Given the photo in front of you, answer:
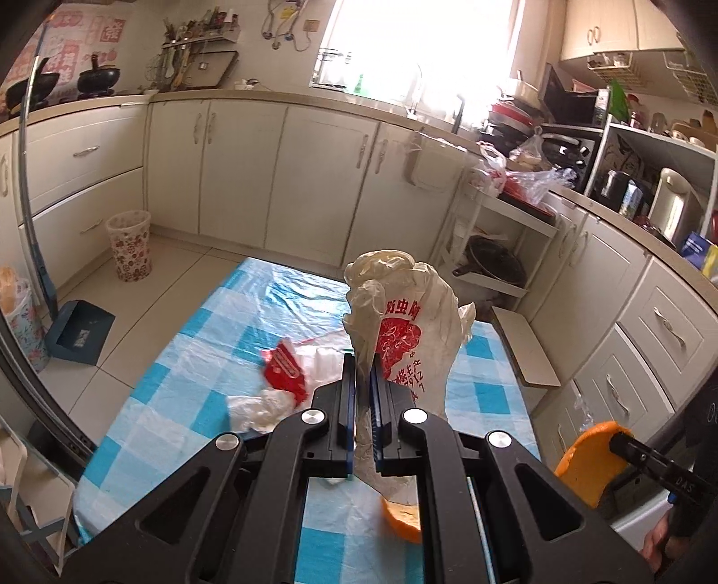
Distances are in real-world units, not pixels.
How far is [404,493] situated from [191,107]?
1.391 m

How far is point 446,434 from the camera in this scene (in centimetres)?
6.9

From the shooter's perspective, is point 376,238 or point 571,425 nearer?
point 571,425

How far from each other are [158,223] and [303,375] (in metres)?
1.397

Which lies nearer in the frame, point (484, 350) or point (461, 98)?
point (484, 350)

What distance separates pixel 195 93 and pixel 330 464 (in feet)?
4.470

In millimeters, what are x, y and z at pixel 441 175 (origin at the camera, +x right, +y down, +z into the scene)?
(294, -406, 879)

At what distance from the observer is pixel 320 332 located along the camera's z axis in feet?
1.250

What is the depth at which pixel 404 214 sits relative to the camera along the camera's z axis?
1.078m

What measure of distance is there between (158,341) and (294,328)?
68.9cm

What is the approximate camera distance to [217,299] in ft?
1.220

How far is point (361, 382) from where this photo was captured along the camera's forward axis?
0.112 metres

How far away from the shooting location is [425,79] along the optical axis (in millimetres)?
1224

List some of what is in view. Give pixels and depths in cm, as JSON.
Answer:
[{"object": "white plastic bag", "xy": [404, 324], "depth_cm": 13.5}, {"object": "checked table", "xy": [215, 341], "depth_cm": 31.1}]

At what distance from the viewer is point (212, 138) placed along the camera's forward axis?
3.071 ft

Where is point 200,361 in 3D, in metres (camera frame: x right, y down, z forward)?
(-0.183, 0.082, 0.279)

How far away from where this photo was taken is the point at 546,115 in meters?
1.010

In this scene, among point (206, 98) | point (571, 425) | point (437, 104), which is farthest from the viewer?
point (437, 104)
